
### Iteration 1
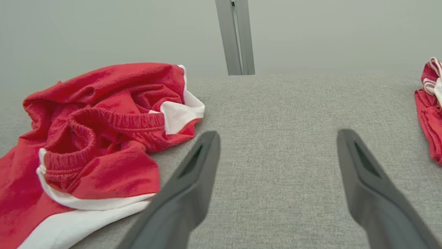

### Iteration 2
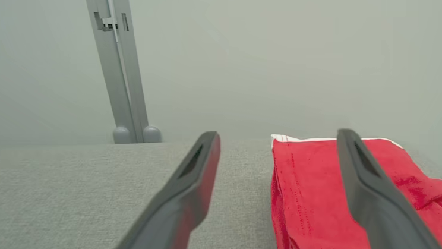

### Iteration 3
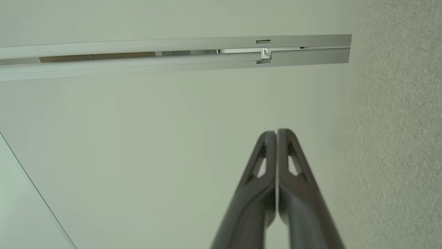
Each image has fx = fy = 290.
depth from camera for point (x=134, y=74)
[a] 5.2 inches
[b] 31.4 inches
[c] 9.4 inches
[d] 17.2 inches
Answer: [b]
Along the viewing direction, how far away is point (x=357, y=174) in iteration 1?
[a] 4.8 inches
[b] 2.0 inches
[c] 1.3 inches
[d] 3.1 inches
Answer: [d]
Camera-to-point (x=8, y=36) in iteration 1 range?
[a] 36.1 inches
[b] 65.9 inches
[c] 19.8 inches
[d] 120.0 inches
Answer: [a]
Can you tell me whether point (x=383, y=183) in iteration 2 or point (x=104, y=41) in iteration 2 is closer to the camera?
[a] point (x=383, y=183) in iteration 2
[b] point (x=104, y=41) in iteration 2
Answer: [a]
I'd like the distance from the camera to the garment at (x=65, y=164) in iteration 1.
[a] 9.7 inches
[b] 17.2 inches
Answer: [a]
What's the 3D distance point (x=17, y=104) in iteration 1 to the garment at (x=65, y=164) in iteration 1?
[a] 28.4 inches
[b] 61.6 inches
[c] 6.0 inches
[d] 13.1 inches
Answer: [d]
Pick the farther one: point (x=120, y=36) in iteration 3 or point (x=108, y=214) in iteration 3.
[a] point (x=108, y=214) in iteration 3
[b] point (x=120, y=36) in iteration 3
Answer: [a]
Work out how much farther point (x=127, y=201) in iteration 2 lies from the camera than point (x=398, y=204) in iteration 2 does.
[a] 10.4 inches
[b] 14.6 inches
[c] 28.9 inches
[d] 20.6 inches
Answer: [a]
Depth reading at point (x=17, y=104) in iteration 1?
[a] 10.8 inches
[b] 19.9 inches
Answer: [b]
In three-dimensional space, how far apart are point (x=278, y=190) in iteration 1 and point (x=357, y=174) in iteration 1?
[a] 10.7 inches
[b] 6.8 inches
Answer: [b]
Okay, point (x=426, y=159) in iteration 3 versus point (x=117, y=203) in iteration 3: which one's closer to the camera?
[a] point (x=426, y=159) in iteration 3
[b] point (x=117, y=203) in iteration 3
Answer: [a]
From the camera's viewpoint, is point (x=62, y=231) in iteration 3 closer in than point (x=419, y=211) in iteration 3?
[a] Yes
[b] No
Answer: [b]
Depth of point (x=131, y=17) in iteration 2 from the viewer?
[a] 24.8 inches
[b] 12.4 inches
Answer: [a]
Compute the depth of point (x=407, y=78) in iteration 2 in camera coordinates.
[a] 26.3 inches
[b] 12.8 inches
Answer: [a]
